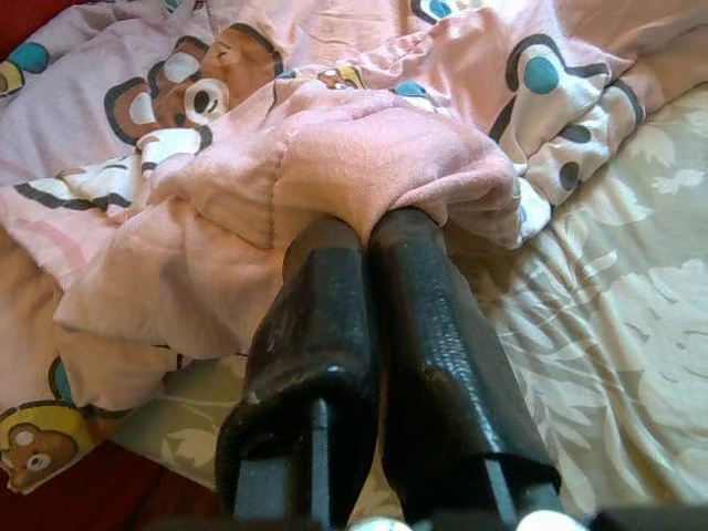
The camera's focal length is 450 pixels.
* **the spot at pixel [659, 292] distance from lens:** 0.295 m
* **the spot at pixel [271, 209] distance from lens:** 0.104 m
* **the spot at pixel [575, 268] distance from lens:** 0.311 m
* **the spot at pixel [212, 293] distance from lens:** 0.120 m
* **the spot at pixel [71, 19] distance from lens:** 0.492 m
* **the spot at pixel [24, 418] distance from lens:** 0.286 m
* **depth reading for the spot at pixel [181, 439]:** 0.336 m
